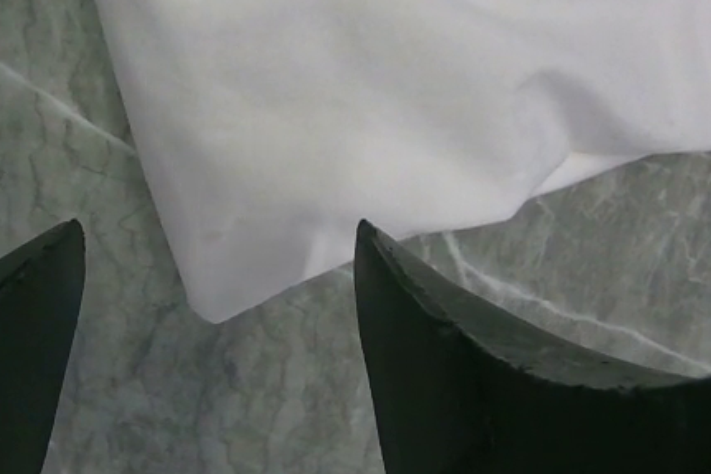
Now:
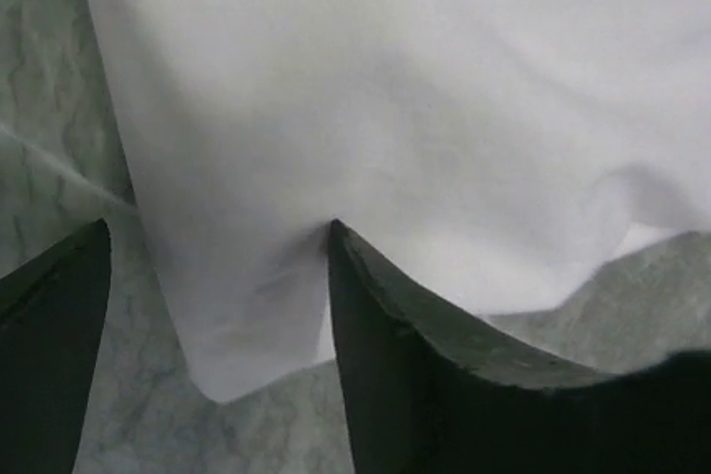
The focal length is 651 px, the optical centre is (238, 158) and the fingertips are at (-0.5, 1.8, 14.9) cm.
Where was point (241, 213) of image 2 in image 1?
[224, 145]
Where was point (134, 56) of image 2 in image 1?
[125, 8]
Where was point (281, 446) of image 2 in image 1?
[278, 384]
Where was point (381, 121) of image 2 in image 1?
[335, 51]
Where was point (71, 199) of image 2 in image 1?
[78, 139]
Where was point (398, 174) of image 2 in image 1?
[354, 98]
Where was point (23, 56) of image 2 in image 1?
[34, 14]
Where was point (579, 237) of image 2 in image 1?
[516, 147]
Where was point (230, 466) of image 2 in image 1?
[233, 404]
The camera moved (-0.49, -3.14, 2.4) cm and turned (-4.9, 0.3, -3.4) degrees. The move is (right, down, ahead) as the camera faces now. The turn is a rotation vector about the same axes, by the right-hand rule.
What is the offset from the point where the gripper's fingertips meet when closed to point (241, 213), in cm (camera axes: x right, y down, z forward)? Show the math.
In image 1: (224, 145)
Lens distortion: small
Without the rotation = (224, 145) rotated by (4.9, -0.3, 3.4) degrees = (223, 88)
Shift in y = 88 - 213 = -125 px
Pixels from centre = 88 - 158 = -70 px
Depth = (focal length · move down - pixels from centre · move ahead) / shift = (651 · (-3.14) - (-70) · 2.4) / (-125) = (-2044.14 - (-168)) / (-125) = -1876.14 / (-125) = 15.0 cm
Right of the camera = (x - centre x) · depth / focal length = (241 - 238) · 15.0 / 651 = 0.1 cm
Down from the camera = (y - centre y) · depth / focal length = (213 - 158) · 15.0 / 651 = 1.3 cm
From the fingertips = (right, down, depth) - fingertips = (0.1, 1.3, 15.0) - (-0.5, 1.8, 14.9) = (0.6, -0.5, 0.1) cm
Would closing now pinch that exact spot? yes
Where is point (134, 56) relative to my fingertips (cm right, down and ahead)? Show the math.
In image 1: (125, 8)
Lens distortion: small
Without the rotation = (125, 8) rotated by (4.9, -0.3, 3.4) degrees = (130, -59)
Shift in y = -59 - 56 = -115 px
Pixels from centre = -59 - 158 = -217 px
Depth = (focal length · move down - pixels from centre · move ahead) / shift = (651 · (-3.14) - (-217) · 2.4) / (-115) = (-2044.14 - (-520.8)) / (-115) = -1523.34 / (-115) = 13.2 cm
Right of the camera = (x - centre x) · depth / focal length = (134 - 238) · 13.2 / 651 = -2.1 cm
Down from the camera = (y - centre y) · depth / focal length = (56 - 158) · 13.2 / 651 = -2.1 cm
From the fingertips = (right, down, depth) - fingertips = (-2.1, -2.1, 13.2) - (-0.5, 1.8, 14.9) = (-1.6, -3.9, -1.7) cm
Would closing now pinch that exact spot? no
